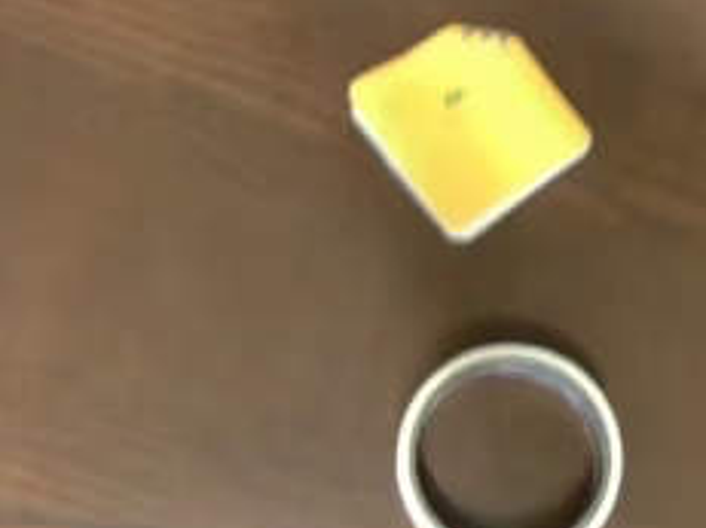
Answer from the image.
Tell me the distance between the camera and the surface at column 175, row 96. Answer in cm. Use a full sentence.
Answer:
The camera's distance to the surface at column 175, row 96 comes out to 46.5 centimeters.
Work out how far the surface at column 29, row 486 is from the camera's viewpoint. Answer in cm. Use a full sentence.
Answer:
The estimated depth of the surface at column 29, row 486 from the camera is 42.0 centimeters.
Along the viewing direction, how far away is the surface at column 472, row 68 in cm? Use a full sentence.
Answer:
From where the picture was taken, the surface at column 472, row 68 is about 44.6 centimeters away.
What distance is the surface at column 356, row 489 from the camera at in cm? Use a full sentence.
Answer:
The estimated depth of the surface at column 356, row 489 from the camera is 41.3 centimeters.
